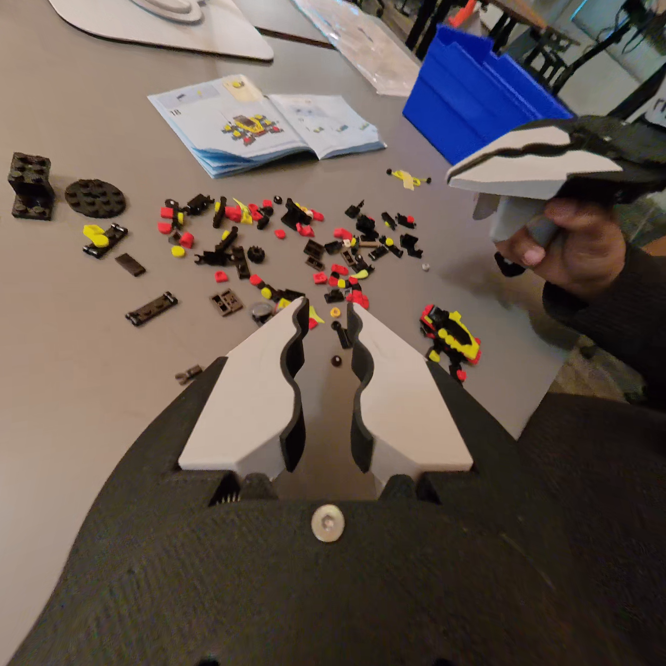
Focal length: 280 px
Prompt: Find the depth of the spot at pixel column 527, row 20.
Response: 2507 millimetres

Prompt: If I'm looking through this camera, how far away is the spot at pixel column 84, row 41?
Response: 252 millimetres

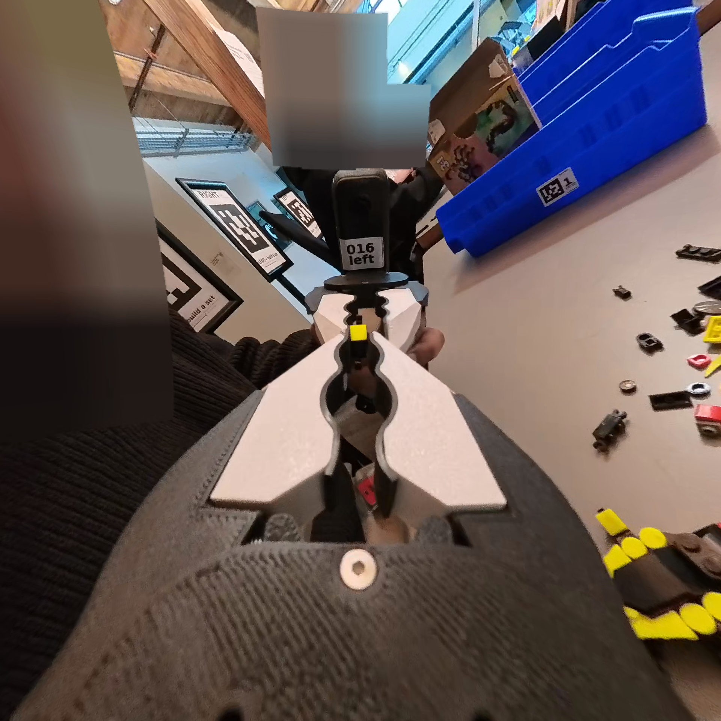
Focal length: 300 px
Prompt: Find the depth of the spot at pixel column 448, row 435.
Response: 79 millimetres

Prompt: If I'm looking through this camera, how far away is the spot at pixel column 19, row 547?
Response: 161 millimetres

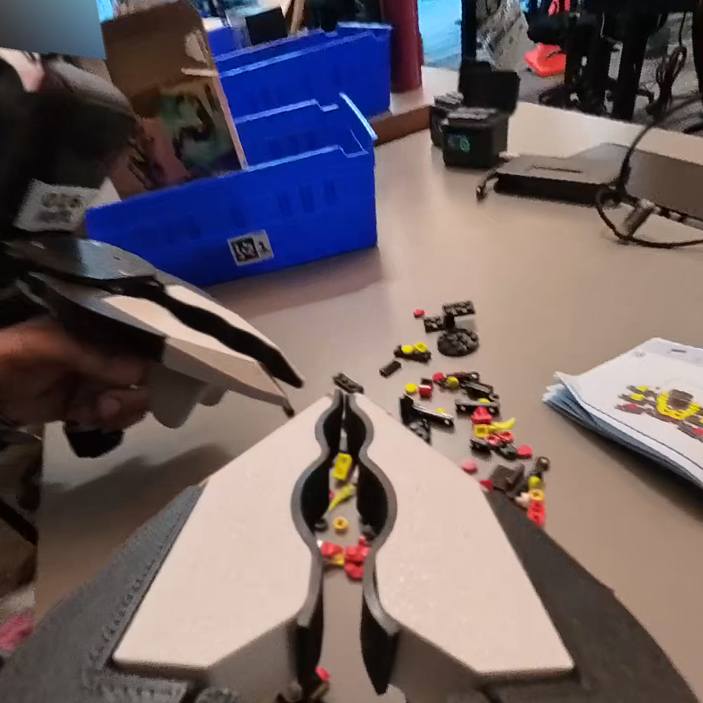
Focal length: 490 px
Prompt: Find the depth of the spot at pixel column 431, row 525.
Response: 82 millimetres

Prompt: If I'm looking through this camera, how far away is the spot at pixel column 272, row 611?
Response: 65 millimetres

